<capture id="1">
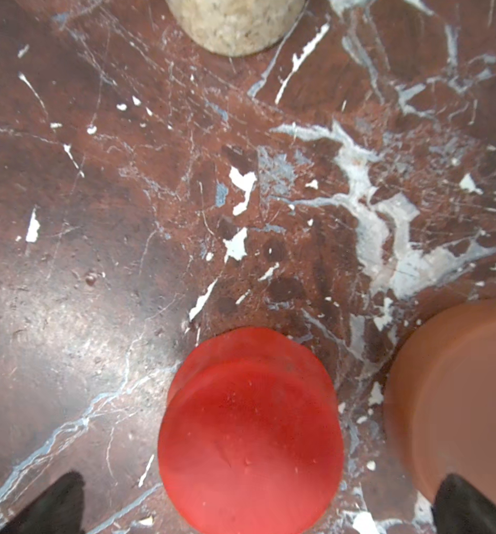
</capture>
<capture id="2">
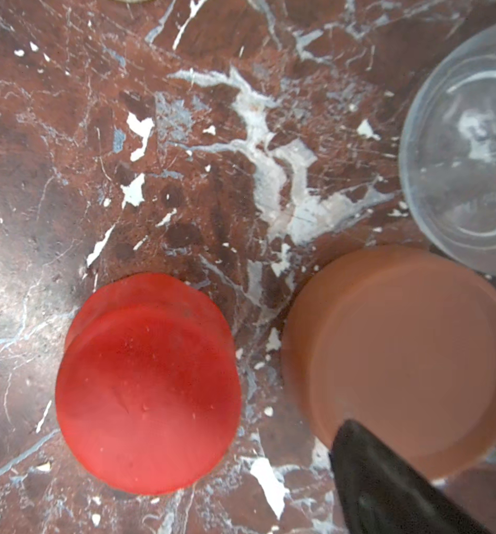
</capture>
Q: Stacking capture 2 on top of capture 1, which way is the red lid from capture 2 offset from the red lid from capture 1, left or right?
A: left
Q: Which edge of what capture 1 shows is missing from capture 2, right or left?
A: left
